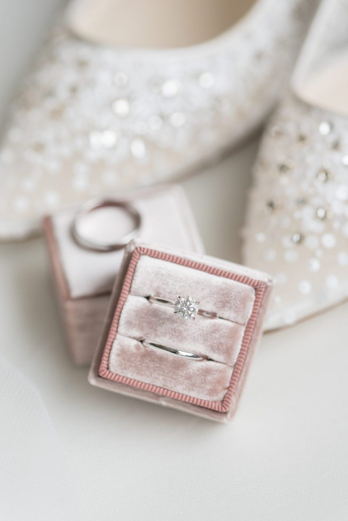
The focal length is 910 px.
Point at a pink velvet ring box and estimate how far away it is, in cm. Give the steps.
Pixel: (178, 333)
Edges: (122, 392), (240, 265)
Apparent size = √((240 - 122)² + (392 - 265)²) = 173 px
Real size ≈ 4.7 cm
Depth = focal length · real size / apparent size = 910 · 4.7 / 173 = 24.7 cm
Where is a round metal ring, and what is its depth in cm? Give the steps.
Pixel: (102, 244)
Edges: (71, 231), (140, 218)
Apparent size = √((140 - 71)² + (231 - 218)²) = 70 px
Real size ≈ 2.2 cm
Depth = focal length · real size / apparent size = 910 · 2.2 / 70 = 28.6 cm
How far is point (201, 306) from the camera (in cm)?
24.6
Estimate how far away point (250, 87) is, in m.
0.33
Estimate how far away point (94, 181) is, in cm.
31.6
